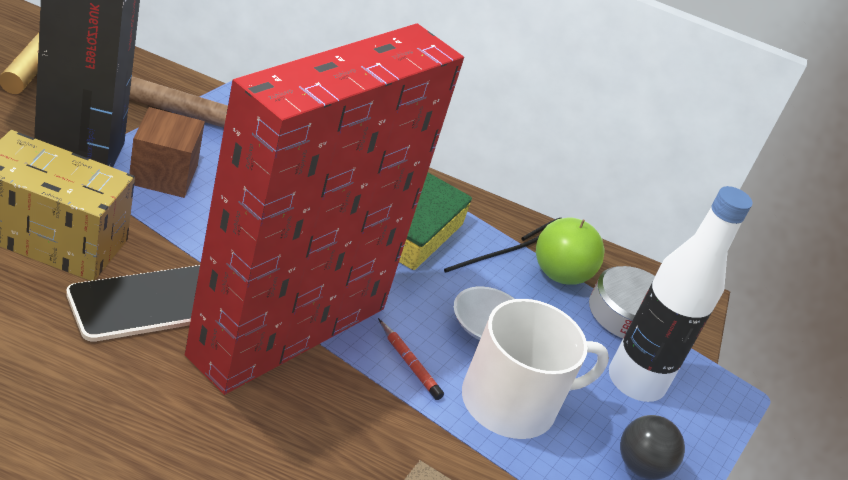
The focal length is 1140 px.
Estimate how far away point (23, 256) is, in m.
1.04
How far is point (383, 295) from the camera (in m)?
1.08
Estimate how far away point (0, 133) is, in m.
1.16
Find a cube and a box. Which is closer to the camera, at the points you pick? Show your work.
Cube: pixel (166, 152), depth ≈ 112.3 cm
Box: pixel (315, 198), depth ≈ 89.0 cm
Depths: 89.0 < 112.3
Closer: box
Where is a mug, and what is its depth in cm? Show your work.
Pixel: (517, 386)
Opposite edges: (479, 421), (568, 317)
Size in the image = √((568 - 479)² + (421 - 317)²) = 137 px
Actual size ≈ 12.3 cm
Depth = focal length × actual size / size in the image = 1140 × 12.3 / 137 = 102.4 cm
